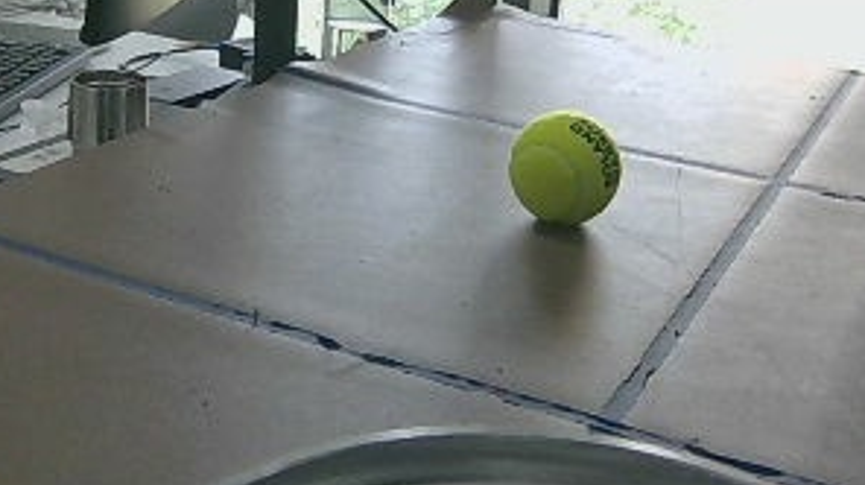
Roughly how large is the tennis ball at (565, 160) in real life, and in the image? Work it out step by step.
Actual size ≈ 6.6 cm
Endpoints: (565, 112), (565, 223)
Size in pixels = 223 - 112 = 111 px
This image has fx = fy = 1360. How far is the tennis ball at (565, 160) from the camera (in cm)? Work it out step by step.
Distance from the camera = focal length · actual size / size in pixels = 1360 · 6.6 / 111 = 80.9 cm
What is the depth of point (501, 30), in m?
1.34
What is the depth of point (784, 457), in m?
0.57
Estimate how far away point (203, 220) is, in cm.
78.4
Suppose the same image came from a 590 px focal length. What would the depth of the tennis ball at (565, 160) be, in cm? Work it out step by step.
Distance from the camera = focal length · actual size / size in pixels = 590 · 6.6 / 111 = 35.1 cm
